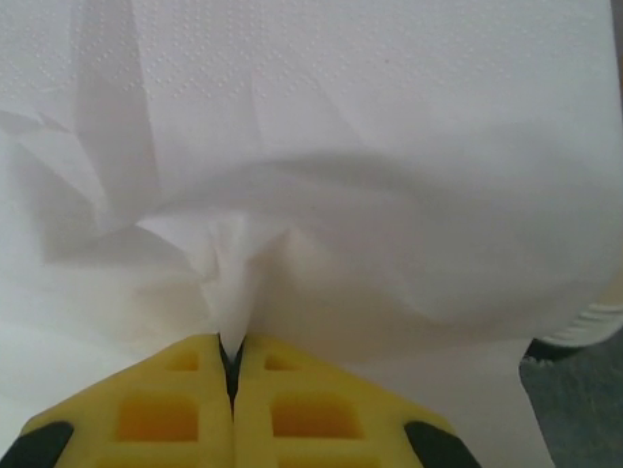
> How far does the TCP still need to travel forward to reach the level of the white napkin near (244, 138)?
1.3 inches
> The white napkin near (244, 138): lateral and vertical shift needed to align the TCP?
0.1 inches right, 1.1 inches up
